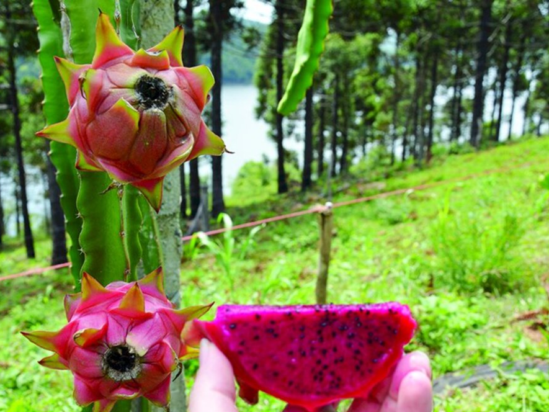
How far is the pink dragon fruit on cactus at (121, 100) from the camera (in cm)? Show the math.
Edges: (97, 18), (227, 152)
Physical span: about 23.6 cm
Span in pixels = sqrt((227 - 97)^2 + (152 - 18)^2) = 187 px
Focal length: about 490 px
Distance = focal length * physical span / span in pixels = 490 * 23.6 / 187 = 61.8 cm
